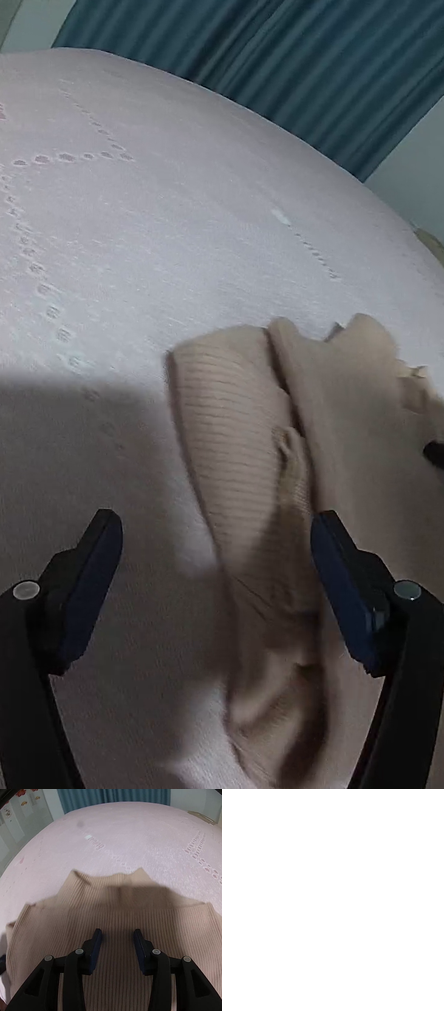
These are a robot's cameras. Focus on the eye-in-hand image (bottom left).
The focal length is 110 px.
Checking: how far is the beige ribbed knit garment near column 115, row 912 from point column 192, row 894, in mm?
About 134 mm
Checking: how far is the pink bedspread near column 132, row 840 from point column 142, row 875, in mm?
About 146 mm
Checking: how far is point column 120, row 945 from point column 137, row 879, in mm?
About 96 mm
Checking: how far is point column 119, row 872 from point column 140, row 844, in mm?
About 114 mm
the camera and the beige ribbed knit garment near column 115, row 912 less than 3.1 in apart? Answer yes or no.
No
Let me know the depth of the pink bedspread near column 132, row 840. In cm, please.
About 23.9 cm
